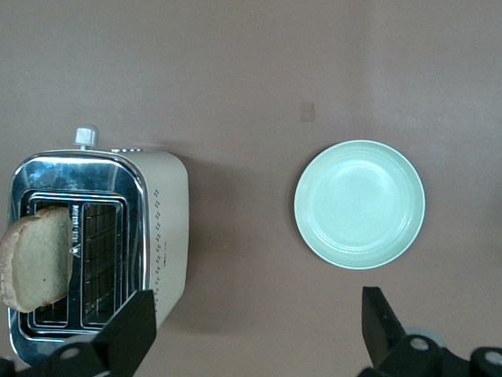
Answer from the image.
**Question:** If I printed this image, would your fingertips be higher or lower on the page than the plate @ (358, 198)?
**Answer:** lower

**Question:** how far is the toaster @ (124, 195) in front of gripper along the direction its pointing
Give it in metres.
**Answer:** 0.21m

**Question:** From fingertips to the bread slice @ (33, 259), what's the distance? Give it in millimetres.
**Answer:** 314mm

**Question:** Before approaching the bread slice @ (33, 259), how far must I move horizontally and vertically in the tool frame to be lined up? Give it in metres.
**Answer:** left 0.25m, down 0.05m

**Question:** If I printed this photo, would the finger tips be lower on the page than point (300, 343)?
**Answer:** no

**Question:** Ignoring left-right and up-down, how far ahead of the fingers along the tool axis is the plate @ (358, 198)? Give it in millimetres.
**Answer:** 383mm

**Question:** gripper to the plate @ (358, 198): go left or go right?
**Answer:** right

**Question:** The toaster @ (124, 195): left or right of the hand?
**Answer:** left

